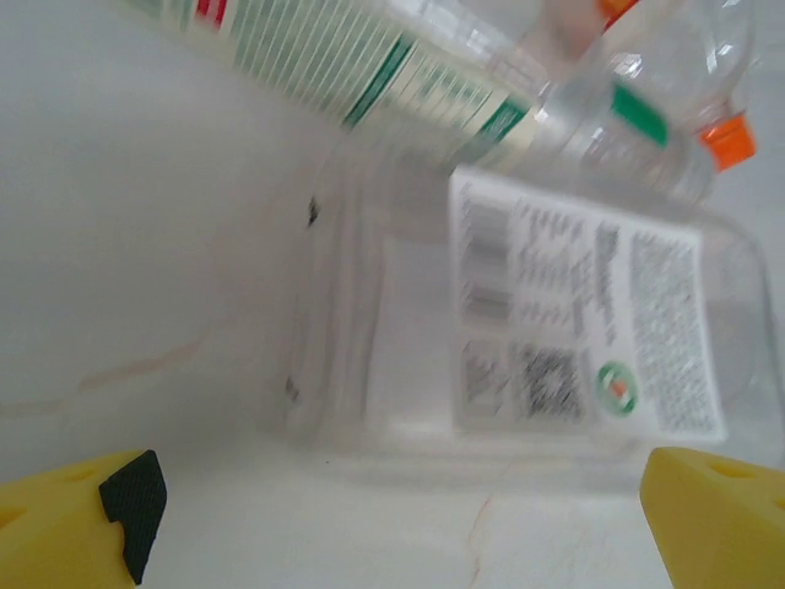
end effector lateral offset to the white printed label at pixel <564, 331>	3.8 cm to the right
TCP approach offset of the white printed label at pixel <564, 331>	2.8 cm
